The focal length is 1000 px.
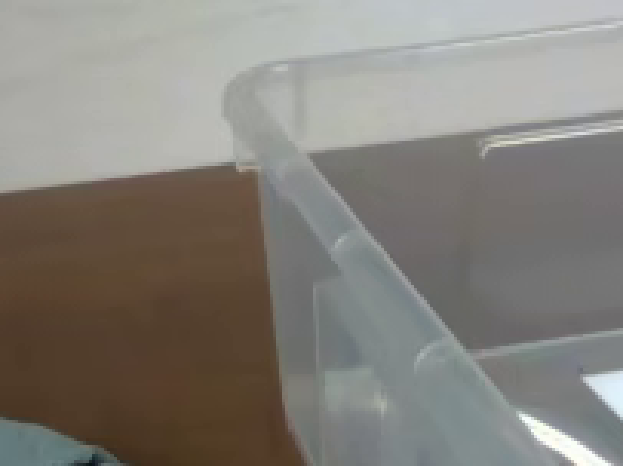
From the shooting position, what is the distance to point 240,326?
473mm

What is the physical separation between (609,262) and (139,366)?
0.658 feet

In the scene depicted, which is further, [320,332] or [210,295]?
[210,295]

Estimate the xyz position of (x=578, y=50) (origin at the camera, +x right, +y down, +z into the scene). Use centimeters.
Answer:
(9.4, -6.6, 39.6)

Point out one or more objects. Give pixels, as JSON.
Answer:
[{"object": "container", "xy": [400, 412]}]

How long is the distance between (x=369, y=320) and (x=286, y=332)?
141mm

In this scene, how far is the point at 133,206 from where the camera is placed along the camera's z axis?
1.954 ft

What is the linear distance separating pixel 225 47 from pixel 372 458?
13.23 inches

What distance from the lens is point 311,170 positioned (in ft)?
0.943

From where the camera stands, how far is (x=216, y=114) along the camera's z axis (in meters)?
0.638

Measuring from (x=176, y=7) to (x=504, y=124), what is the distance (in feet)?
0.892

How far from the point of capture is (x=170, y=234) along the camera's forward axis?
0.561m

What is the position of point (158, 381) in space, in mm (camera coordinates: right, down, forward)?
(-67, 65, 433)

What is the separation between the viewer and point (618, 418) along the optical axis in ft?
1.330

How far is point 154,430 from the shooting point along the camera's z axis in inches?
15.78

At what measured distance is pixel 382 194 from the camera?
15.56 inches

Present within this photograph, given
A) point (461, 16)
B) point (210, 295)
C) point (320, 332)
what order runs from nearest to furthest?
point (320, 332)
point (210, 295)
point (461, 16)

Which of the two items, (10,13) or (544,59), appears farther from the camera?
(10,13)
